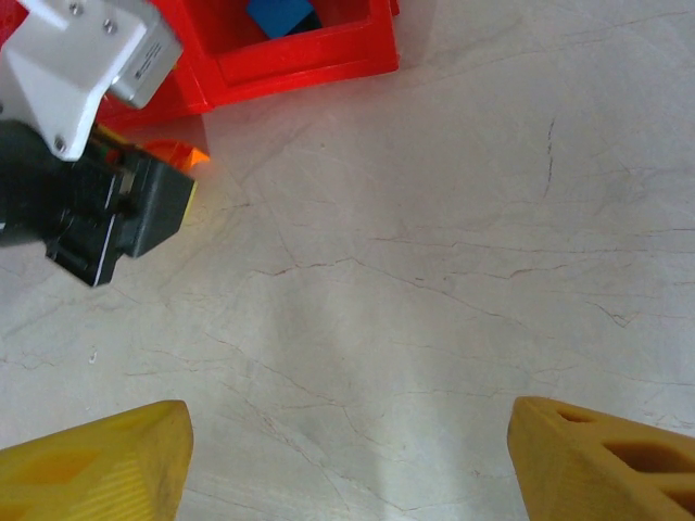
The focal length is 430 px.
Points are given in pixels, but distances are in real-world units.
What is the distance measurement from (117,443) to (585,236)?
227 mm

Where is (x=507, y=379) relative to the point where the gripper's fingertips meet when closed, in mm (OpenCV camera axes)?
(85, 26, 129)

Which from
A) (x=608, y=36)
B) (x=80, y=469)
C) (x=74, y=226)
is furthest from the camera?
(x=608, y=36)

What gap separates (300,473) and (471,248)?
16.3cm

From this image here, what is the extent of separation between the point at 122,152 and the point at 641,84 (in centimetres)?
27.0

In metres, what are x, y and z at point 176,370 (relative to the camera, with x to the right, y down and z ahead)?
(-0.111, 0.073, 0.283)

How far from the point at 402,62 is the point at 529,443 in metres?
0.245

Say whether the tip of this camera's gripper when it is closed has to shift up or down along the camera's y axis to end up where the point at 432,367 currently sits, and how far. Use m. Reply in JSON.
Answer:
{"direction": "down", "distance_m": 0.023}

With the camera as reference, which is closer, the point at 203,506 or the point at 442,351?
the point at 442,351

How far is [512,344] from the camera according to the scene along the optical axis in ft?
0.732

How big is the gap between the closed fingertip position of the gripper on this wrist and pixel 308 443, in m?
0.172

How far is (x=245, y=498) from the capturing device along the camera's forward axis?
0.833ft

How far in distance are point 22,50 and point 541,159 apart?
255 mm

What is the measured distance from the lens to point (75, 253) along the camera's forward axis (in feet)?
0.677

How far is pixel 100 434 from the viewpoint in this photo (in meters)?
0.074

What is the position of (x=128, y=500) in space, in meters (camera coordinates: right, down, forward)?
(-0.034, 0.038, 0.068)

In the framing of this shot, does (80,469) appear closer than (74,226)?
Yes

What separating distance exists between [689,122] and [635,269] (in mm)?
80

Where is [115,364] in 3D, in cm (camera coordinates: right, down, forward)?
(-16.0, 7.2, 29.9)

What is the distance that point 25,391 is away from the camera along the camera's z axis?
1.052 ft

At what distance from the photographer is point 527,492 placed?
0.087m

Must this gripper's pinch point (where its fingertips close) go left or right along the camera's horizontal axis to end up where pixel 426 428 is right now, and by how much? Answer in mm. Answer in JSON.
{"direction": "right", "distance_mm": 44}

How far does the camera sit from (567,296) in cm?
21.9

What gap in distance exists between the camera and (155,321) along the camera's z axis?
0.294m

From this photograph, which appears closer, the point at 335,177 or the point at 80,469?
the point at 80,469

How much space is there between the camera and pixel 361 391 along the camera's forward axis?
244 millimetres

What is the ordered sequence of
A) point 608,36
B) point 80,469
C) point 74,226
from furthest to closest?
point 608,36 > point 74,226 > point 80,469
